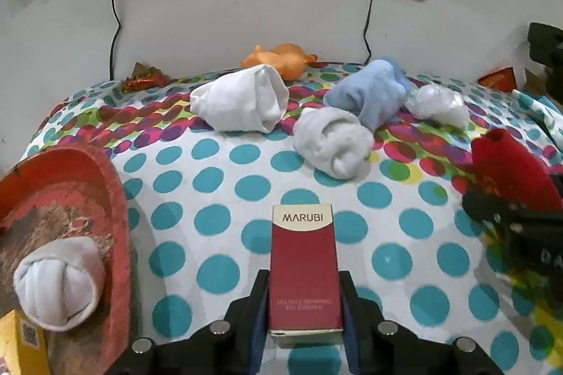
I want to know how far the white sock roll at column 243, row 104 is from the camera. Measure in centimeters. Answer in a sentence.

The white sock roll at column 243, row 104 has a depth from the camera of 18.4 cm.

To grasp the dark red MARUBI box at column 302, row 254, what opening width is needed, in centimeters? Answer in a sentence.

Side to side, the width of the dark red MARUBI box at column 302, row 254 is about 2.7 cm.

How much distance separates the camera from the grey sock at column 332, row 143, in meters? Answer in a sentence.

Looking through the camera, the grey sock at column 332, row 143 is about 0.167 m away.

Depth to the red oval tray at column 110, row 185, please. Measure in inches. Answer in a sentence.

From where the picture was taken, the red oval tray at column 110, row 185 is about 4.9 in away.

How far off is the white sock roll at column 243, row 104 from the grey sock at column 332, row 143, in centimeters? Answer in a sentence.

In the real scene, the grey sock at column 332, row 143 and the white sock roll at column 243, row 104 are separated by 7.5 cm, point to point.

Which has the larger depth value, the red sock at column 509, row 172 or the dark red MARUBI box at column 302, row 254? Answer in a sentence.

Ranking the red sock at column 509, row 172 and the dark red MARUBI box at column 302, row 254 by depth, the farther comes out as the red sock.

